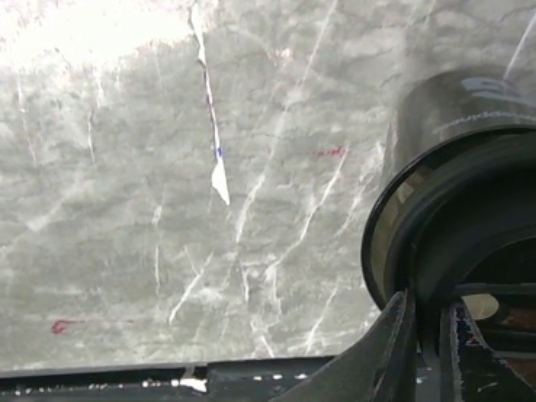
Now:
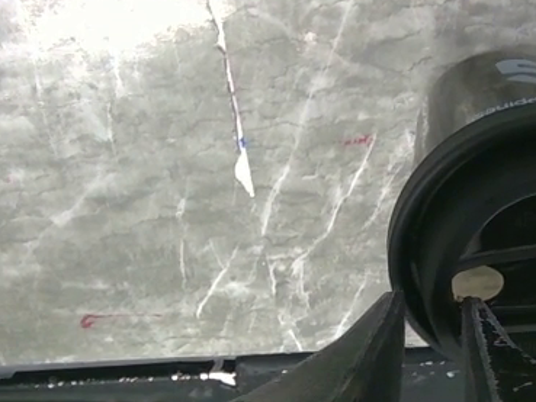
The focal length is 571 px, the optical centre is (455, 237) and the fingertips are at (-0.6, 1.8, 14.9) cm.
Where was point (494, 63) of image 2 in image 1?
[460, 80]
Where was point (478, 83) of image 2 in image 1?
[445, 99]
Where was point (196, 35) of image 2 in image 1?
[178, 49]
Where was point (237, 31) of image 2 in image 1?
[217, 46]
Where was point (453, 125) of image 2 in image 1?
[421, 138]
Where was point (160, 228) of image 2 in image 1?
[136, 234]
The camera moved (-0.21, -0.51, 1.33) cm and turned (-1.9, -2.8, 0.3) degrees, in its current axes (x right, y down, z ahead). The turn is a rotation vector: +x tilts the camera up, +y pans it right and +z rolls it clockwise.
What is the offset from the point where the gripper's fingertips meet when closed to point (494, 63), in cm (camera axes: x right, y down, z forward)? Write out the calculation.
Same point in image 1: (460, 80)
Lens distortion: small
Corrected for the turn = (460, 80) rotated by (1.9, 2.8, -0.3) degrees = (487, 59)
Shift in x = 487 − 494 = -7 px, too small to triangulate
Estimated depth ≈ 20.9 cm
Right of the camera = (x − centre x) × depth ÷ focal length = (494 − 455) × 20.9 ÷ 571 = 1.4 cm
Down from the camera = (y − centre y) × depth ÷ focal length = (63 − 237) × 20.9 ÷ 571 = -6.4 cm
From the fingertips = (right, down, depth) − fingertips = (1.4, -6.4, 20.9) − (-0.6, 1.8, 14.9) = (2.0, -8.2, 6.0) cm
Between the fingers? no
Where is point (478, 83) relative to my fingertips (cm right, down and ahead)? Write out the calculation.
Same point in image 1: (445, 99)
Lens distortion: small
Corrected for the turn = (445, 99) rotated by (1.9, 2.8, -0.3) degrees = (472, 79)
Shift in x = 472 − 478 = -6 px, too small to triangulate
Estimated depth ≈ 19.4 cm
Right of the camera = (x − centre x) × depth ÷ focal length = (478 − 455) × 19.4 ÷ 571 = 0.8 cm
Down from the camera = (y − centre y) × depth ÷ focal length = (83 − 237) × 19.4 ÷ 571 = -5.2 cm
From the fingertips = (right, down, depth) − fingertips = (0.8, -5.2, 19.4) − (-0.6, 1.8, 14.9) = (1.4, -7.0, 4.5) cm
Between the fingers? no
